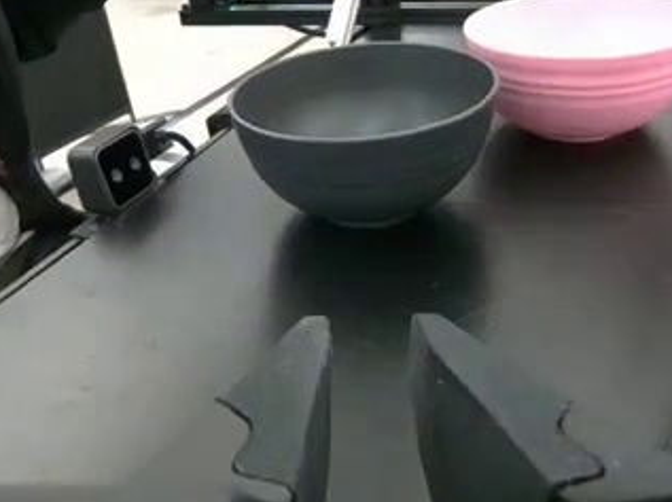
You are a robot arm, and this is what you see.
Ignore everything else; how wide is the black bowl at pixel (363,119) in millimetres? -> 127
